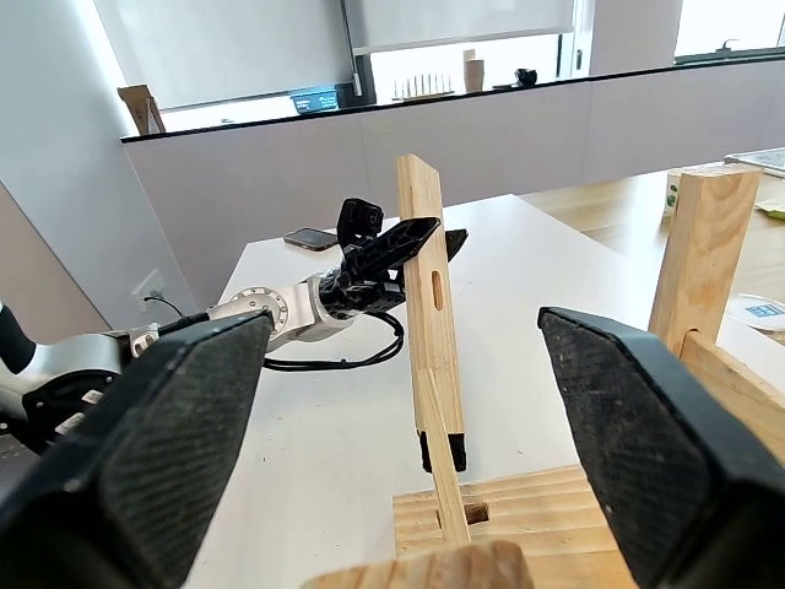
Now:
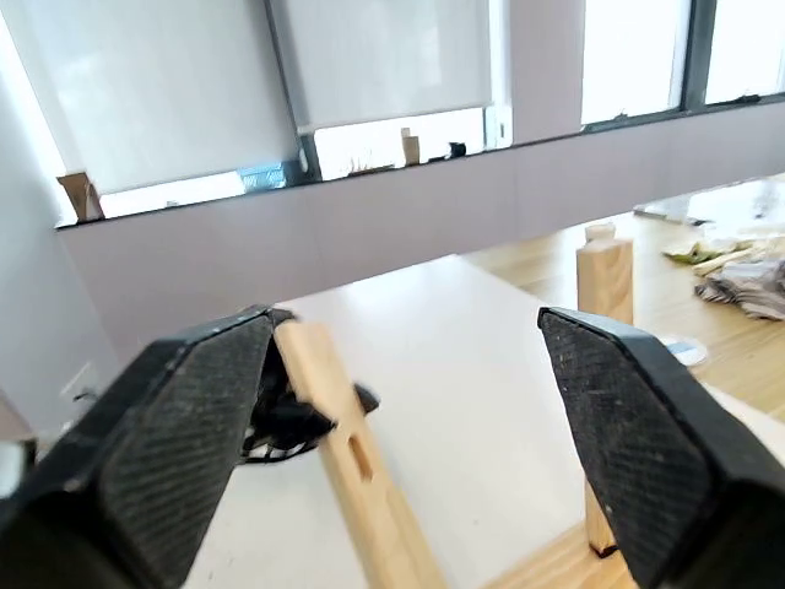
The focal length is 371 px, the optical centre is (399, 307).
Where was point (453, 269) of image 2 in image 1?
[508, 209]
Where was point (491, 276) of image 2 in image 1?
[551, 219]
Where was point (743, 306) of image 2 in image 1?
out of view
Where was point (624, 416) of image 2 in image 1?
on the gripper
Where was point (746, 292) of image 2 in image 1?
out of view
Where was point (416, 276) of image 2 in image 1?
[468, 214]
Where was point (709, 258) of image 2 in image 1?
out of view
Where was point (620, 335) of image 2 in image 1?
on the gripper
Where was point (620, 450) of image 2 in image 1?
on the gripper
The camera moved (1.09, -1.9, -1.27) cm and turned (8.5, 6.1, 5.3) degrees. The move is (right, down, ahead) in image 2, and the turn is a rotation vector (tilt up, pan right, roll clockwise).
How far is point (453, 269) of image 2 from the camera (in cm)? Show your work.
In image 1: (508, 209)
Lens distortion: small
Corrected for the turn = (508, 209) rotated by (-8.5, -6.1, -5.3) degrees = (457, 260)
Disparity in y = 260 - 269 = -9 px, too small to triangulate
Estimated depth ≈ 95.3 cm
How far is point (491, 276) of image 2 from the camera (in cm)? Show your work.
In image 1: (551, 219)
Lens distortion: small
Corrected for the turn = (551, 219) rotated by (-8.5, -6.1, -5.3) degrees = (498, 267)
Disparity in y = 267 - 276 = -9 px, too small to triangulate
Estimated depth ≈ 87.0 cm
